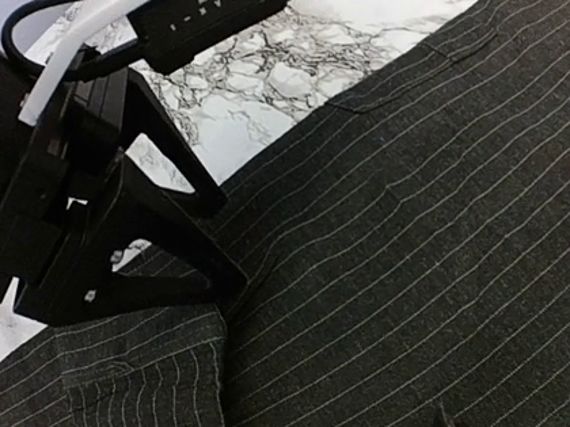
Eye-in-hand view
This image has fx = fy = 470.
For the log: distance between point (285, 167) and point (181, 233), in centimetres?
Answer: Measured point to point, point (285, 167) and point (181, 233) are 10 cm apart.
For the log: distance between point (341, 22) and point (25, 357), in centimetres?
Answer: Measured point to point, point (341, 22) and point (25, 357) are 31 cm apart.
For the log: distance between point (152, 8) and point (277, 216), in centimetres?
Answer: Measured point to point, point (152, 8) and point (277, 216) are 13 cm apart.
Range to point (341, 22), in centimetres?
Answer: The estimated depth of point (341, 22) from the camera is 31 cm.
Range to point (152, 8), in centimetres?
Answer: From the viewpoint of this photo, point (152, 8) is 13 cm away.
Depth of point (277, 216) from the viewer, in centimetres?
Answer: The distance from the camera to point (277, 216) is 24 cm.
